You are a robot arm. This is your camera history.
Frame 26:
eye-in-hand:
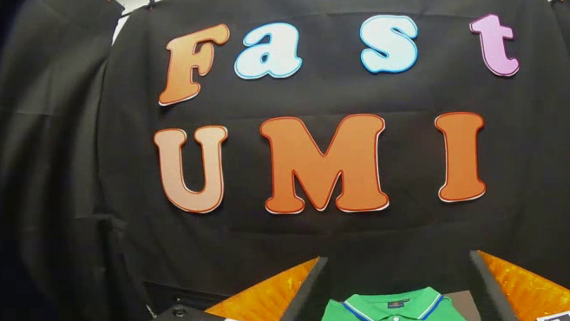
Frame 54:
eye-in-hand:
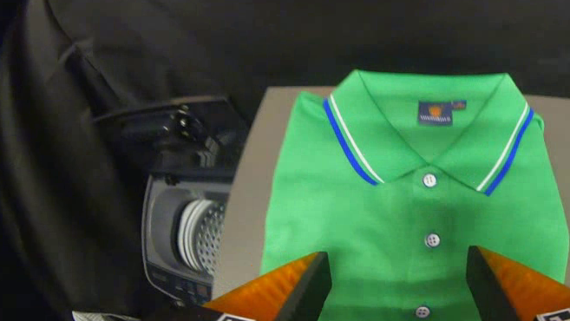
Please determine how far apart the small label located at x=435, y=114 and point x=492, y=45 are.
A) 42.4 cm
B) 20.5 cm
A
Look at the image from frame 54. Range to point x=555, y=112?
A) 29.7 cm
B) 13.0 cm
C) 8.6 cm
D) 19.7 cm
D
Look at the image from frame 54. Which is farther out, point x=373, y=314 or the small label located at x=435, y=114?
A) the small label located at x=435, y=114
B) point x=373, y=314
A
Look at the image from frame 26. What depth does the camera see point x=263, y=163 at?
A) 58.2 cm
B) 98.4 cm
B
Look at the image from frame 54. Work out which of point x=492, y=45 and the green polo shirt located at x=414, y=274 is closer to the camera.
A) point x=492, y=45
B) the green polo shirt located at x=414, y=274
B
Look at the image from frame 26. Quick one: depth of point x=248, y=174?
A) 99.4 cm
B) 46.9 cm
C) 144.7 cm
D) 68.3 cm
A
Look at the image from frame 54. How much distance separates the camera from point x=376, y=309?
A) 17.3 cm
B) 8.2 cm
A
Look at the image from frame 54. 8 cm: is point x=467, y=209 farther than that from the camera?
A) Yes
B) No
A
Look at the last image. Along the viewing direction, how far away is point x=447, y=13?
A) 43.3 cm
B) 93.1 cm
A
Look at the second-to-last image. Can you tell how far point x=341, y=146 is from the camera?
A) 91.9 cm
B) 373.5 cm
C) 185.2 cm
A
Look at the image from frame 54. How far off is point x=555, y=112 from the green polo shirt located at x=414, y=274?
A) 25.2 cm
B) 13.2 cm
A
